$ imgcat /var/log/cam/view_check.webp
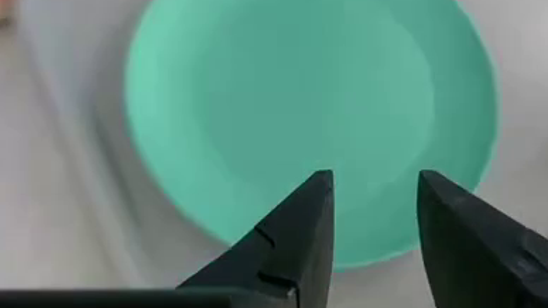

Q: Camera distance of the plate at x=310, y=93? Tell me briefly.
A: Roughly 0.308 m.
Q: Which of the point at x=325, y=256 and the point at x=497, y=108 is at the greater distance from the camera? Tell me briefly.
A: My answer is the point at x=497, y=108.
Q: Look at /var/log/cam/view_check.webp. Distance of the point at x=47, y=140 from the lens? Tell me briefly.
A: Approximately 0.292 m.
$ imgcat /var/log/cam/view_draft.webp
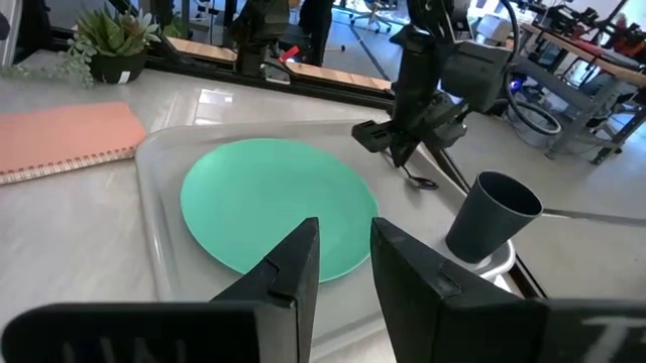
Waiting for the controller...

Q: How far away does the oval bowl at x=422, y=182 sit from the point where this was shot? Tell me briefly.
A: Somewhere near 0.538 m.
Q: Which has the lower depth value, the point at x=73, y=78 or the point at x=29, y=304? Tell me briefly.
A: The nearer one is the point at x=29, y=304.
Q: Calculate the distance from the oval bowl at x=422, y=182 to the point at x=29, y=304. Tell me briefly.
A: It's about 0.496 m.
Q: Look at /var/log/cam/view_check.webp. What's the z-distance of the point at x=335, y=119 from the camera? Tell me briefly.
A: About 0.303 m from the camera.
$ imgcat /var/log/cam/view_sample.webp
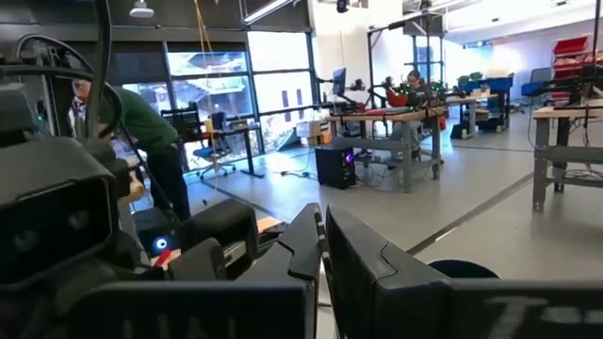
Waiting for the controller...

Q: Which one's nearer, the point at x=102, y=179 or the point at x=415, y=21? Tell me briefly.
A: It looks like the point at x=102, y=179 is nearer.
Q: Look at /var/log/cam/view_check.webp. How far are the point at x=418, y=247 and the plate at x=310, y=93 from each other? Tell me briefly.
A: Straight line: 0.121 m.
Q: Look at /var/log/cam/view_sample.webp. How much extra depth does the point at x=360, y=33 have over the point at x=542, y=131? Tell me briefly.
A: By about 2.753 m.
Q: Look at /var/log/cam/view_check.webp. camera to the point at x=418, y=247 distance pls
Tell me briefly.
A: The depth is 0.281 m.
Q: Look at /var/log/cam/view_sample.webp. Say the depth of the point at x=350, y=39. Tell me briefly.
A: Roughly 5.097 m.
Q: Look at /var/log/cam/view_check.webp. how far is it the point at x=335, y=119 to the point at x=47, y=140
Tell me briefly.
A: Roughly 0.174 m in a straight line.
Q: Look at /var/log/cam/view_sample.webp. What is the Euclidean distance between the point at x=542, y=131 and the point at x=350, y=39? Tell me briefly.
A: That's roughly 3.494 m.
